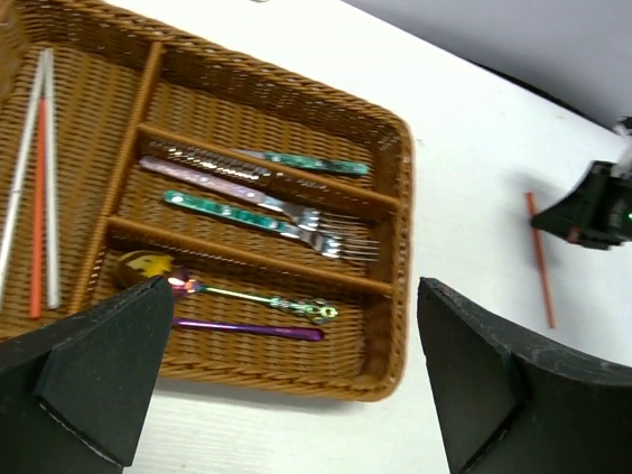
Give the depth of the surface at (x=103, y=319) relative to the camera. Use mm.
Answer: 101 mm
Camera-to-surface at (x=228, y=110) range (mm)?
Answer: 454 mm
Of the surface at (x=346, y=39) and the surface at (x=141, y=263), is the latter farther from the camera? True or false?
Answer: false
